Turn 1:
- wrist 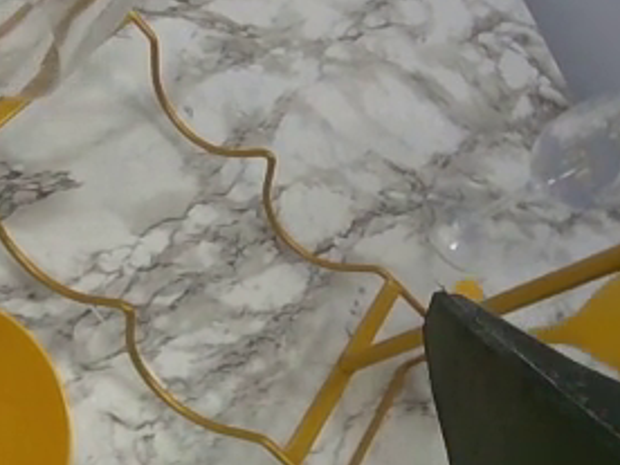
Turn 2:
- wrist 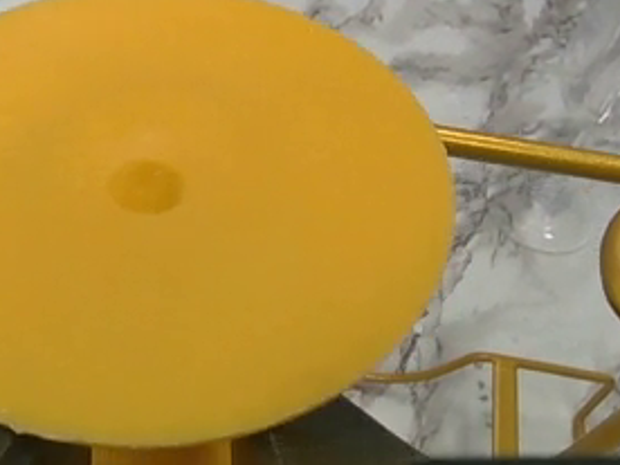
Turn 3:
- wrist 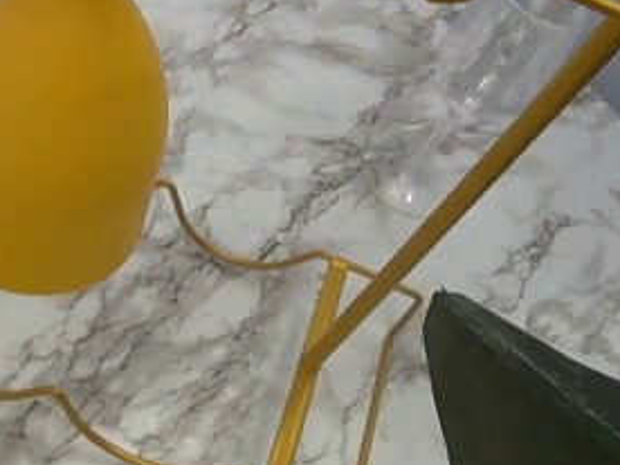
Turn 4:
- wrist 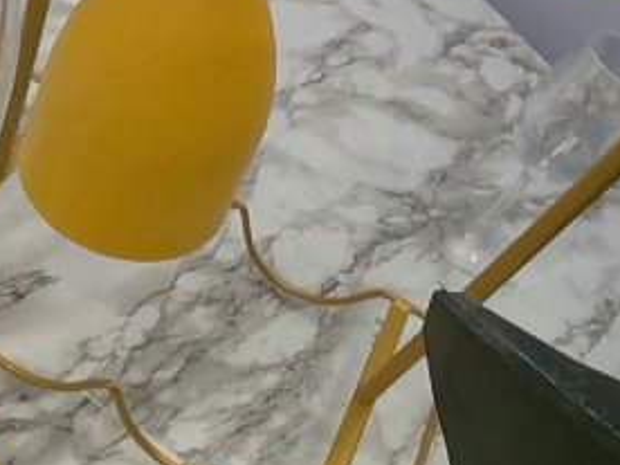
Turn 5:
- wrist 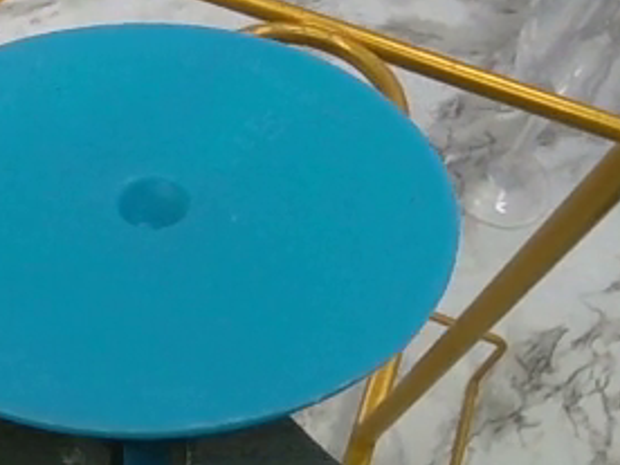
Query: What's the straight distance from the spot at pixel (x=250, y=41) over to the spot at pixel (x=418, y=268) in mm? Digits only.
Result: 46
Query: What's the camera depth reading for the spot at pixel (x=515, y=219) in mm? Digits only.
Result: 558
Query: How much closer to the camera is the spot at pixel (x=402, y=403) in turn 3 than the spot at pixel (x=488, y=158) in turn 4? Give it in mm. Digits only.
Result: 186
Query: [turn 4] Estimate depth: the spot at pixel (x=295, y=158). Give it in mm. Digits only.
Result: 638
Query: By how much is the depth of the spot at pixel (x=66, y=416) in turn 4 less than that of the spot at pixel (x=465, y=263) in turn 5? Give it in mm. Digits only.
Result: 86
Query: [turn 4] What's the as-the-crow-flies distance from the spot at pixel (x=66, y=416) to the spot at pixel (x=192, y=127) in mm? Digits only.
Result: 235
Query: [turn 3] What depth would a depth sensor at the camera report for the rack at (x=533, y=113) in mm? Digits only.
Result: 314
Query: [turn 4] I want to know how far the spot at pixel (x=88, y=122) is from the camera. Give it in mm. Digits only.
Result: 274
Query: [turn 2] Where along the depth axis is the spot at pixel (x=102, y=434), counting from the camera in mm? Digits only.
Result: 84
